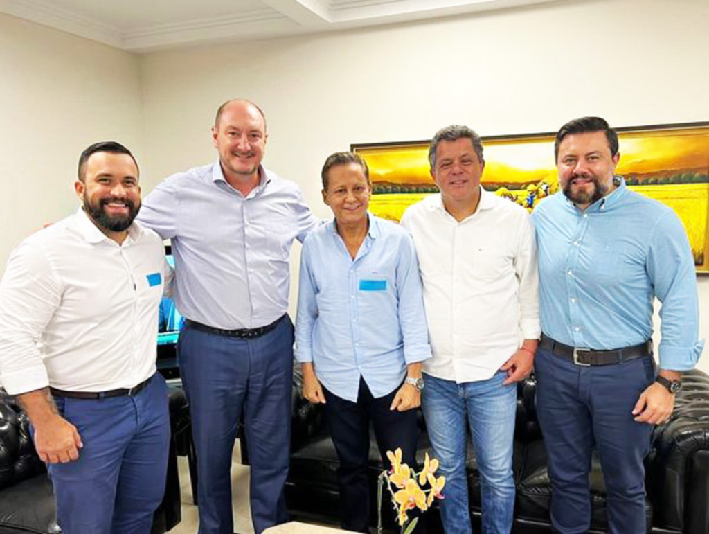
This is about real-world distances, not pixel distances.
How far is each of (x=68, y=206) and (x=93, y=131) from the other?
0.59 m

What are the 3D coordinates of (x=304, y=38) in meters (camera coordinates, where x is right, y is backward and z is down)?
(-0.35, -3.70, -1.59)

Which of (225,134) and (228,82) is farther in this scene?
(228,82)

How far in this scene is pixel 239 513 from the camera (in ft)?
9.28

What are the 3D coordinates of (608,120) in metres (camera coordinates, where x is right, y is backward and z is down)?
(1.49, -3.12, -0.86)

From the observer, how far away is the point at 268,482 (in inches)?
85.1

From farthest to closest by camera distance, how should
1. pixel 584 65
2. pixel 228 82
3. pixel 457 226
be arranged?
pixel 228 82 > pixel 584 65 > pixel 457 226

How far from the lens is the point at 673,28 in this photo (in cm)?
296

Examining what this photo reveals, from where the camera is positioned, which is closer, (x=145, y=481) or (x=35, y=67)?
(x=145, y=481)

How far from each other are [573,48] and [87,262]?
288 centimetres

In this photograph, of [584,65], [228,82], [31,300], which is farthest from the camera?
[228,82]

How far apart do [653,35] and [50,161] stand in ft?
12.2

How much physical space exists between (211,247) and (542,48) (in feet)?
7.83

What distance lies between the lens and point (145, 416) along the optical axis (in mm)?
1814

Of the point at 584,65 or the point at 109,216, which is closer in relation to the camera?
the point at 109,216

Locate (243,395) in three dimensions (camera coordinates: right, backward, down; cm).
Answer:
(-43, -207, 50)

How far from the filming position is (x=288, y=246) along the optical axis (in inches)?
86.8

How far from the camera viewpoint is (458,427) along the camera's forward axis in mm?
1997

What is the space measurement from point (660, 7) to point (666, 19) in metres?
0.07

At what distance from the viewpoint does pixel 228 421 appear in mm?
2070

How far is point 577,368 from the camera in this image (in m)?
1.84

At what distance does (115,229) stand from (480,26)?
260 cm

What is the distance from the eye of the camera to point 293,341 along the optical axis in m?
2.21
